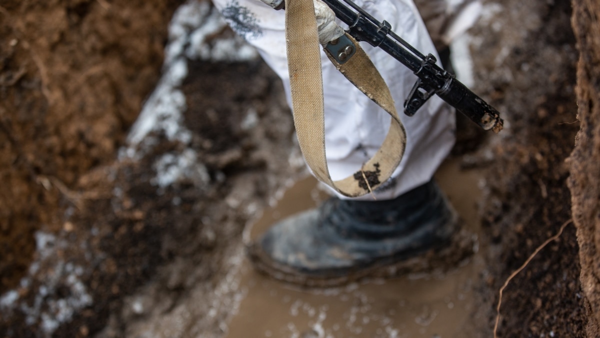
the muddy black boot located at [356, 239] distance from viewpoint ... 45 in
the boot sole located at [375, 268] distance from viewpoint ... 45 in
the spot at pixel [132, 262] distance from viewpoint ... 47 in
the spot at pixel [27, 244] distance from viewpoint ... 47 in
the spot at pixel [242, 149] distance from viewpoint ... 52 in
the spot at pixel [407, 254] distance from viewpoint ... 44 in
